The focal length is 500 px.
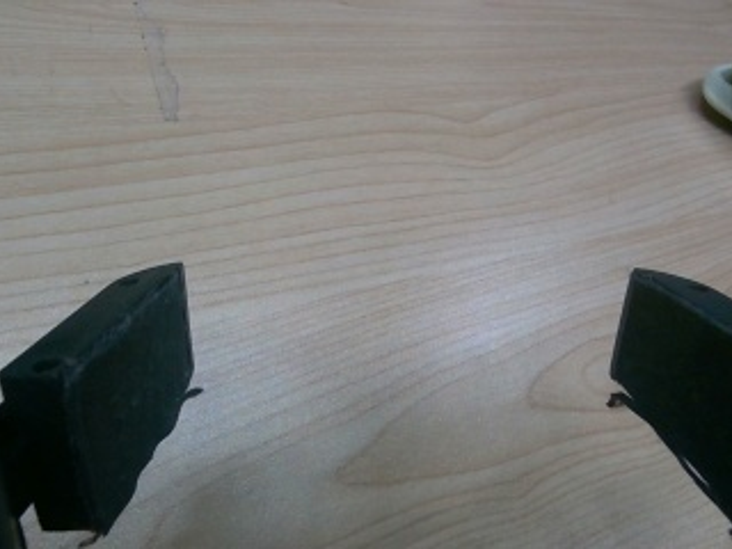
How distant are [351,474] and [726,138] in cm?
25.0

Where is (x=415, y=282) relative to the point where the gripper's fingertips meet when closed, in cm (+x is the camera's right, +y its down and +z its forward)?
(0.8, -0.5, 4.3)

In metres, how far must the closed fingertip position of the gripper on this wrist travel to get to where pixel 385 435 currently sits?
0.04

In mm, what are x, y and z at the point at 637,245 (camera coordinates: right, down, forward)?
(100, -11, 184)

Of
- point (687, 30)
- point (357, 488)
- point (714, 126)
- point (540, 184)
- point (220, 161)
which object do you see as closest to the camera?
point (357, 488)

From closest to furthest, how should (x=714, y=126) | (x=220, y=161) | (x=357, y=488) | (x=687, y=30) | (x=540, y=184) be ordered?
(x=357, y=488), (x=220, y=161), (x=540, y=184), (x=714, y=126), (x=687, y=30)

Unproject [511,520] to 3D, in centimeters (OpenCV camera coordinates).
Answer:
(3.4, 5.8, 11.7)

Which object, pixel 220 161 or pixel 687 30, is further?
pixel 687 30

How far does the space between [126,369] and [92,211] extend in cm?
10.1

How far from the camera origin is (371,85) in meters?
0.22

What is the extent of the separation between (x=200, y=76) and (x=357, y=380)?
0.15m

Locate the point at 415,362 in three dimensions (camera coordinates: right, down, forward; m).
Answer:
(0.014, 0.025, 0.139)

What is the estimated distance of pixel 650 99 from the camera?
0.26 meters

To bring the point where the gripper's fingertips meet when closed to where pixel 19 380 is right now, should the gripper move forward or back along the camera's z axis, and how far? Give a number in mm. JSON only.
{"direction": "back", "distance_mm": 54}

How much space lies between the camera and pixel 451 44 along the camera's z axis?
0.856ft

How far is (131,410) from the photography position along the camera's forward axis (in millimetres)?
73

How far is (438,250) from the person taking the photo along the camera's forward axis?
0.17 meters

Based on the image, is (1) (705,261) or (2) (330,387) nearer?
(2) (330,387)

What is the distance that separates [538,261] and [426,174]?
53 millimetres

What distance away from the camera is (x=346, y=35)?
249mm

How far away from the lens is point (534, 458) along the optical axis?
12.7 centimetres

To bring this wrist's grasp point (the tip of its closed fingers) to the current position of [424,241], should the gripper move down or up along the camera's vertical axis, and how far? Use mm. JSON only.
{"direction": "up", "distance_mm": 19}

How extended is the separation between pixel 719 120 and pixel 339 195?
213 mm

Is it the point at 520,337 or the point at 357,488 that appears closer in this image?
the point at 357,488

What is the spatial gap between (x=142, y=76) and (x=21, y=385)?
0.18 metres

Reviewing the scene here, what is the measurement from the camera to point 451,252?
0.549 ft

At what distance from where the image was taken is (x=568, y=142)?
220 mm
